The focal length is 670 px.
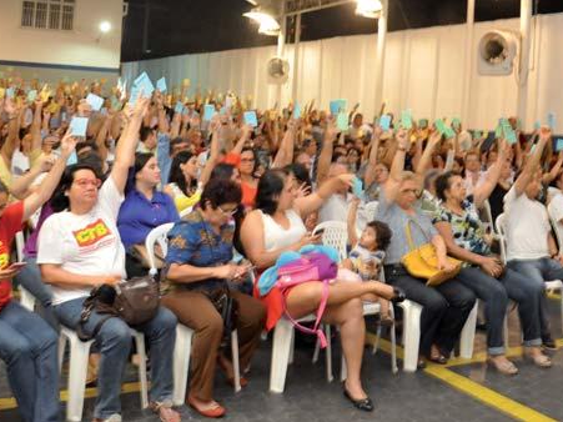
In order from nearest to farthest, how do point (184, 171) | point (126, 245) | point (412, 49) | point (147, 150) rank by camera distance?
point (126, 245) < point (184, 171) < point (147, 150) < point (412, 49)

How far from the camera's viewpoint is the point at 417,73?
510 inches

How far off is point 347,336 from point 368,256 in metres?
0.62

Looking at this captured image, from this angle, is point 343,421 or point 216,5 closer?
point 343,421

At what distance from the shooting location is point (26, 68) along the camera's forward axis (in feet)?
53.0

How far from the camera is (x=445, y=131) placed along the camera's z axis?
544 cm

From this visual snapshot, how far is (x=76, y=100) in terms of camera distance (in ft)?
31.2

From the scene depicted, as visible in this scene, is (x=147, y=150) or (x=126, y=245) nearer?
(x=126, y=245)

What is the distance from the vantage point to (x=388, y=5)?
12.9 m

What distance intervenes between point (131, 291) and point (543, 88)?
9.77 m

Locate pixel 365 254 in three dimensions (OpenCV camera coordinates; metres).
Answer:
(0.50, 0.26, 3.98)

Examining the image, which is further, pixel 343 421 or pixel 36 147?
pixel 36 147

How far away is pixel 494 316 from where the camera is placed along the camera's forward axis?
4.07m

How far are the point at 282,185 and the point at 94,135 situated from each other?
3.42 metres

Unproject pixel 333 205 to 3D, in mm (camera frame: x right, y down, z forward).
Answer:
(390, -42, 4974)

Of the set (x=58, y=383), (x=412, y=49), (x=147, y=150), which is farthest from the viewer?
(x=412, y=49)

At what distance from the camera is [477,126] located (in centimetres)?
1183

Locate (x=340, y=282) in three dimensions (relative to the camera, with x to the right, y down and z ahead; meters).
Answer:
(0.31, 0.38, 3.54)

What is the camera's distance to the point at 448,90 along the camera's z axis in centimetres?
1243

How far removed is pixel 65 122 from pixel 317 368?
5.23 m

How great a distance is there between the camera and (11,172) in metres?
5.77

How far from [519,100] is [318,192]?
25.0 feet

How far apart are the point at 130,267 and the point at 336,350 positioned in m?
1.44
